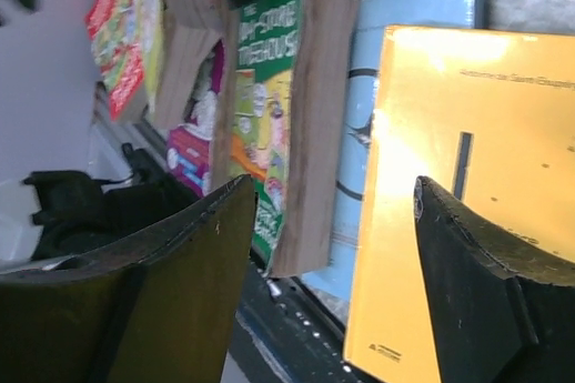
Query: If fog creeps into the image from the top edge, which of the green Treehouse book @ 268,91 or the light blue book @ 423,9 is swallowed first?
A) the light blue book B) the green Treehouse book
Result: A)
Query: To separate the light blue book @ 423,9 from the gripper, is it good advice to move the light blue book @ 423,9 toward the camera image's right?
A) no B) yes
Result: B)
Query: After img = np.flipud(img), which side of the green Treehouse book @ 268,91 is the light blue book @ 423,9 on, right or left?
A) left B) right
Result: B)
